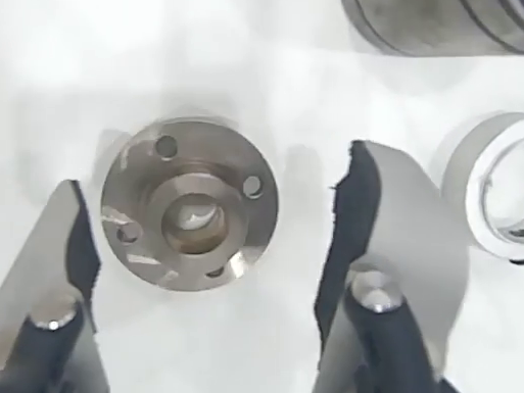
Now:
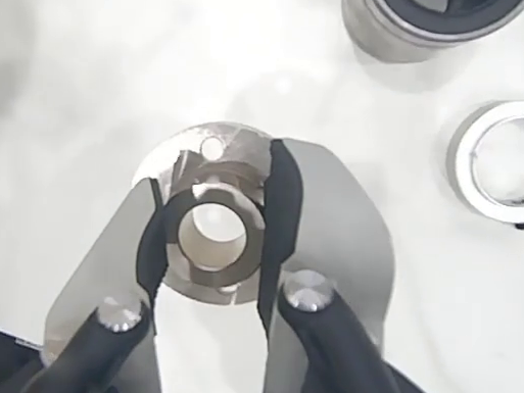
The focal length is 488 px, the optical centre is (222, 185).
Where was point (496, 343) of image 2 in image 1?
[474, 385]
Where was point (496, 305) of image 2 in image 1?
[479, 345]
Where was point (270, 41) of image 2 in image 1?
[236, 10]
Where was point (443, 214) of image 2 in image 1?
hidden
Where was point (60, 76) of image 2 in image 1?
out of view
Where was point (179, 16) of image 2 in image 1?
out of view
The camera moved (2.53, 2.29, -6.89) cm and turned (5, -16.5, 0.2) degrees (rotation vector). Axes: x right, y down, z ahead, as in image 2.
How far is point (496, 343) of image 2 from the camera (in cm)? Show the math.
Same point in image 1: (474, 385)
Lens distortion: too large to triangulate
Depth ≈ 21.3 cm
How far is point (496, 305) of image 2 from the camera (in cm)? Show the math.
Same point in image 1: (479, 345)
Lens distortion: too large to triangulate
Depth ≈ 21.0 cm
